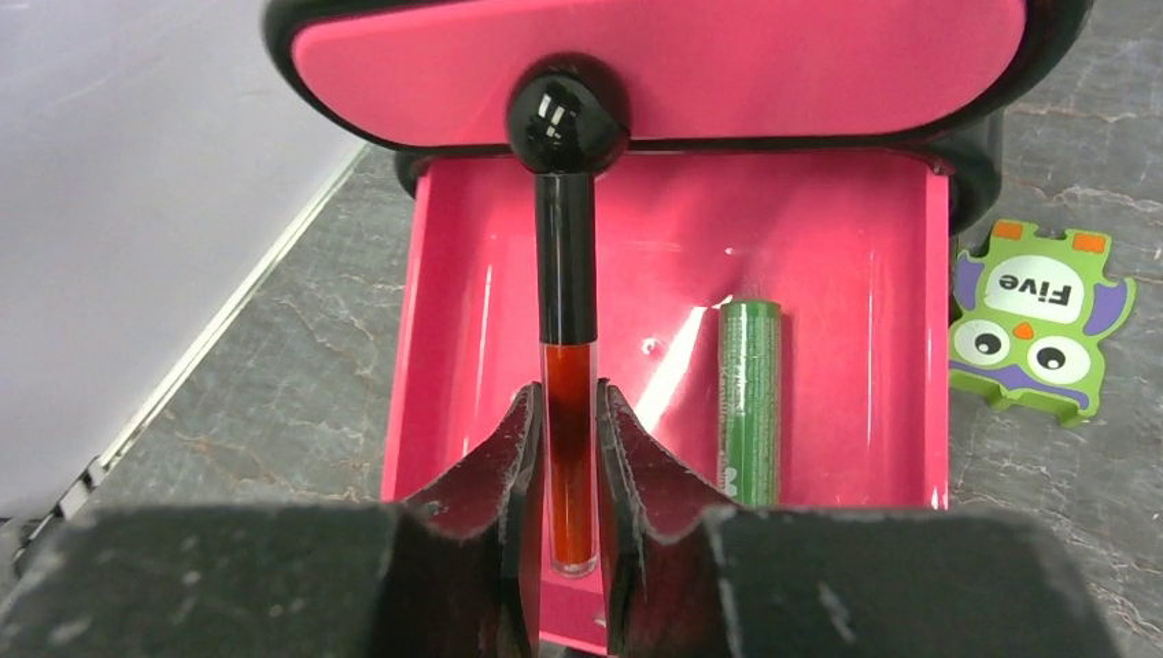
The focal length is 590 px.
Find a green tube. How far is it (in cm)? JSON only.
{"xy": [749, 315], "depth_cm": 18.2}
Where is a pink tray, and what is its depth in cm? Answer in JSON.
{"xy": [805, 229], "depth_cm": 19.3}
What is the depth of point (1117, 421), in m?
0.207
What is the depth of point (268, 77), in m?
0.411
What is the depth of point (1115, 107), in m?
0.243
